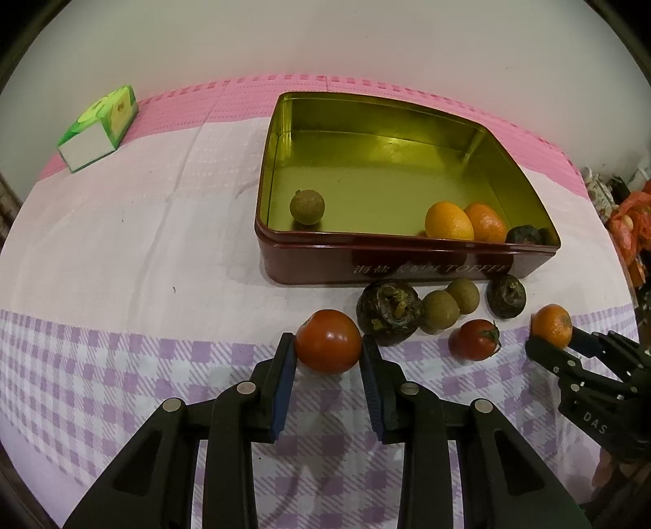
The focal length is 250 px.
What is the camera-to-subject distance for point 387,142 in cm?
24.0

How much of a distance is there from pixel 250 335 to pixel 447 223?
0.148m

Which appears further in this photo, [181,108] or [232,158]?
[181,108]

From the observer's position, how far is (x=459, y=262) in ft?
0.469

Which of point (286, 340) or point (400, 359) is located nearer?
point (286, 340)

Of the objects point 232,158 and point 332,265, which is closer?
point 332,265

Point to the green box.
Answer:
(99, 126)

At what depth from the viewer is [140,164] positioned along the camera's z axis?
0.205 metres

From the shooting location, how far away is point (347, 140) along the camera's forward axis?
0.767ft

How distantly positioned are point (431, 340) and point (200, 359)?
5.70 inches

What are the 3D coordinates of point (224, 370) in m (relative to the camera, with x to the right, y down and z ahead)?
(-0.059, 0.056, 0.129)

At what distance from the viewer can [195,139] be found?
0.734ft

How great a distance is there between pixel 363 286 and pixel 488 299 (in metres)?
0.102

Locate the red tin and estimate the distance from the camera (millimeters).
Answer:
[309,268], 141 millimeters

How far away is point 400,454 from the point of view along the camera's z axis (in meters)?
0.115

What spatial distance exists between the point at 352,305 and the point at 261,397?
9.3 centimetres

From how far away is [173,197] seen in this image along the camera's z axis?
0.184 m

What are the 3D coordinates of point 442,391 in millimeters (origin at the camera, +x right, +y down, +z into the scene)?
(73, 74, 134)

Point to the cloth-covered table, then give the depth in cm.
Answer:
(121, 252), 15.6 cm

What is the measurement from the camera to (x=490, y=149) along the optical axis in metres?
0.216
